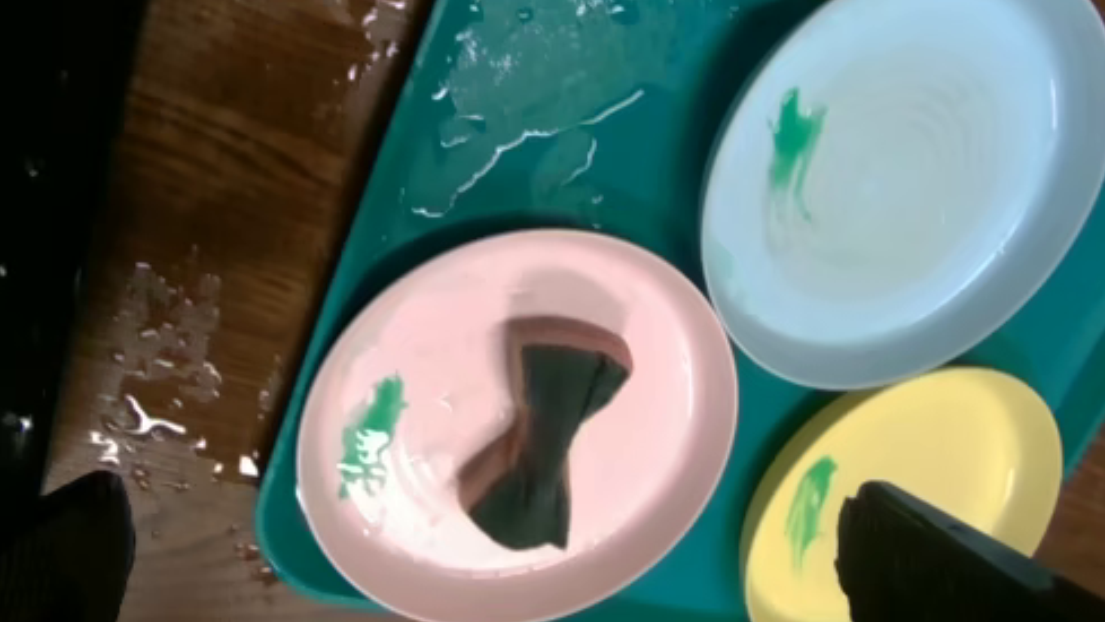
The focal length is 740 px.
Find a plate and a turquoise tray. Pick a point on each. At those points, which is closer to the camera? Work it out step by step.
Plate: pixel (407, 410), depth ≈ 30.4 cm
Turquoise tray: pixel (608, 16), depth ≈ 27.5 cm
Compare the depths: 27.5 < 30.4
Answer: turquoise tray
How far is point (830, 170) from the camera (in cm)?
30.9
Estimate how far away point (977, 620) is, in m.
0.070
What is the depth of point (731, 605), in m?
0.391
